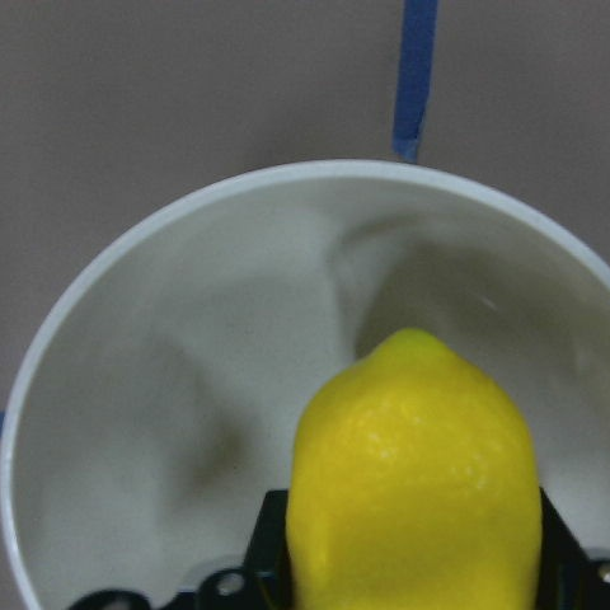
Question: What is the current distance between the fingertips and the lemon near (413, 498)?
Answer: 39 mm

